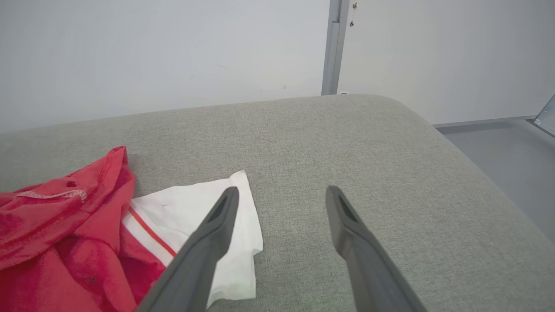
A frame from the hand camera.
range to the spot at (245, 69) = 53.6 centimeters.
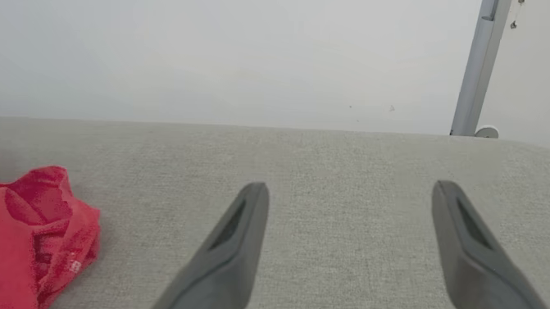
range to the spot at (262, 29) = 56.8 centimeters.
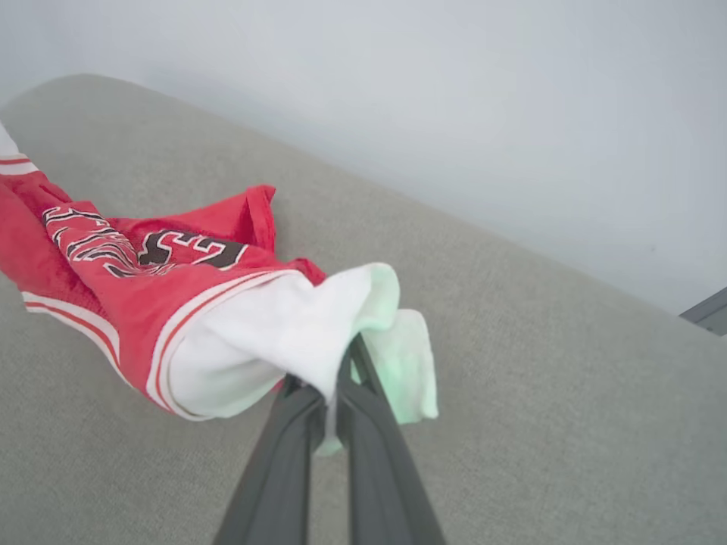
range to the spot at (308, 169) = 46.5 centimeters.
